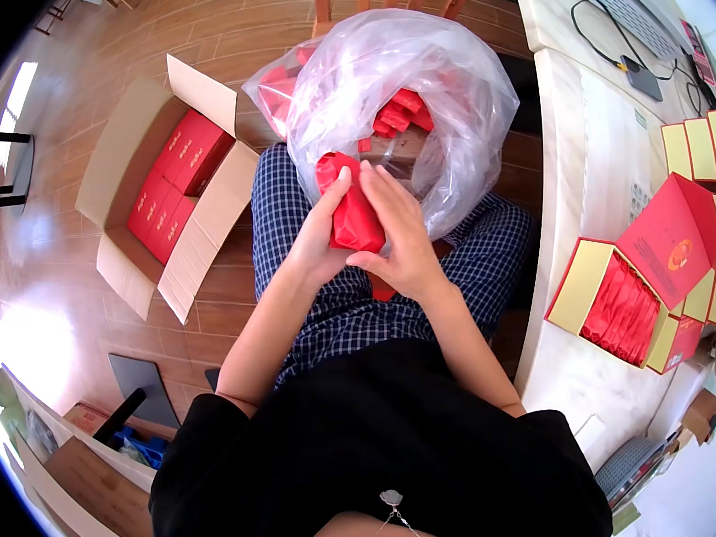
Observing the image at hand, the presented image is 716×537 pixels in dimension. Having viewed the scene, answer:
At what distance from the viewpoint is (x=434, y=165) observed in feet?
1.675

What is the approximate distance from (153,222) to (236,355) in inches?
32.61

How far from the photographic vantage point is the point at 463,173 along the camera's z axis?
1.374ft

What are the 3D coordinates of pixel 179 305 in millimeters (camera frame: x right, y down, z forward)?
(-521, 104, 697)

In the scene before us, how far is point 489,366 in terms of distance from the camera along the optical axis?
0.319m

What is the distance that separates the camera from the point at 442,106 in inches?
17.05

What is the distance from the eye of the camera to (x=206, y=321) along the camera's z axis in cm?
101.7

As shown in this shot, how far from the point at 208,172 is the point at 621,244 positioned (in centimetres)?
108.9

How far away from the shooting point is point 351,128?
358mm

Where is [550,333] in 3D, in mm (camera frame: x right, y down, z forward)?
(257, 88, 308)

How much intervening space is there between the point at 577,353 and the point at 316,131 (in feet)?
1.649

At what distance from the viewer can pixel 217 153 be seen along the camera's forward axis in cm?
81.2

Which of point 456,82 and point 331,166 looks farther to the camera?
point 456,82

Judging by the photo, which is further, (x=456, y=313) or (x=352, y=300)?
(x=352, y=300)

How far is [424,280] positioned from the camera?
11.64 inches

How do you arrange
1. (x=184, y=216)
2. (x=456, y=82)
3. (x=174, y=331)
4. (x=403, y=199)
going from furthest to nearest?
1. (x=174, y=331)
2. (x=184, y=216)
3. (x=456, y=82)
4. (x=403, y=199)

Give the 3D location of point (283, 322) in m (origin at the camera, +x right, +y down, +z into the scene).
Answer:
(-0.084, 0.060, 0.307)

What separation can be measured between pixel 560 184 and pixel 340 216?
272 millimetres

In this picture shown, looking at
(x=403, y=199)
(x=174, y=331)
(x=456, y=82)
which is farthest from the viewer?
(x=174, y=331)

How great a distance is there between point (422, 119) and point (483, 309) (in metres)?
0.393

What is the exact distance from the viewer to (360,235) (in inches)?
10.90

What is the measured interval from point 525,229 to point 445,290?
1.062 feet

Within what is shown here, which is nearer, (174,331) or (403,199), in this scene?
(403,199)
